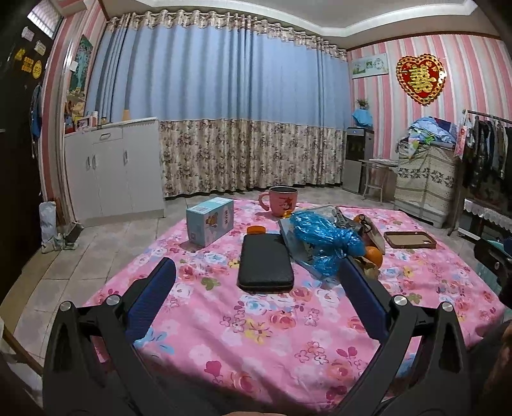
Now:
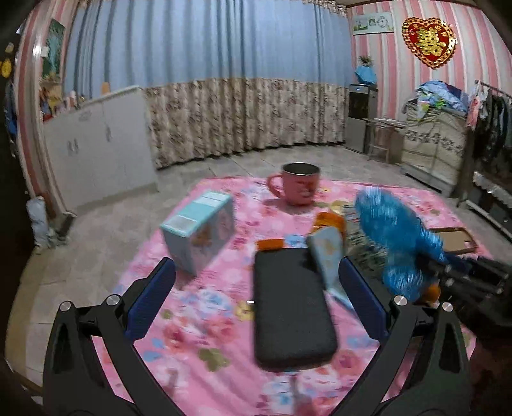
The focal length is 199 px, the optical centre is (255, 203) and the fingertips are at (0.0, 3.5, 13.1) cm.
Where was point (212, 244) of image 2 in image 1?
[217, 227]
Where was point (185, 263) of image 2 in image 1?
[199, 236]
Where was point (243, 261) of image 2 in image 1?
[236, 241]
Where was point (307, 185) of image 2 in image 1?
[287, 200]
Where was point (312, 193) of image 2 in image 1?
[291, 207]
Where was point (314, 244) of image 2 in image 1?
[282, 227]
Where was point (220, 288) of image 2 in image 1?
[220, 252]
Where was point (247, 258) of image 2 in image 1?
[239, 240]
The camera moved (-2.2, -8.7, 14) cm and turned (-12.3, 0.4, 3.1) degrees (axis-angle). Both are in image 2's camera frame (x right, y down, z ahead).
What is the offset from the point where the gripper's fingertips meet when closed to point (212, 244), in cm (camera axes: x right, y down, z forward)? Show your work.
Match in image 1: (217, 227)
Lens distortion: small
Corrected for the turn = (217, 227) rotated by (12.3, -0.4, -3.1) degrees = (216, 186)
Parallax in y = 186 - 244 = -58 px
Pixels from centre = 186 - 203 = -17 px
Depth = (focal length × move down - pixels from centre × move ahead) / parallax = (199 × (-8.7) - (-17) × 14) / (-58) = (-1731.3 - (-238)) / (-58) = -1493.3 / (-58) = 25.7 cm
Right of the camera ≈ -5.7 cm
Down from the camera ≈ 5.4 cm
From the fingertips = (right, down, depth) - fingertips = (-5.7, 5.4, 25.7) - (0.0, 3.5, 13.1) = (-5.7, 1.9, 12.6) cm
Between the fingers? no
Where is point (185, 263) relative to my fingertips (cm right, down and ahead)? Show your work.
Match in image 1: (199, 236)
Lens distortion: small
Corrected for the turn = (199, 236) rotated by (12.3, -0.4, -3.1) degrees = (199, 196)
Parallax in y = 196 - 263 = -67 px
Pixels from centre = 196 - 203 = -7 px
Depth = (focal length × move down - pixels from centre × move ahead) / parallax = (199 × (-8.7) - (-7) × 14) / (-67) = (-1731.3 - (-98)) / (-67) = -1633.3 / (-67) = 24.4 cm
Right of the camera ≈ -9.3 cm
Down from the camera ≈ 7.9 cm
From the fingertips = (right, down, depth) - fingertips = (-9.3, 7.9, 24.4) - (0.0, 3.5, 13.1) = (-9.3, 4.4, 11.3) cm
Between the fingers? no
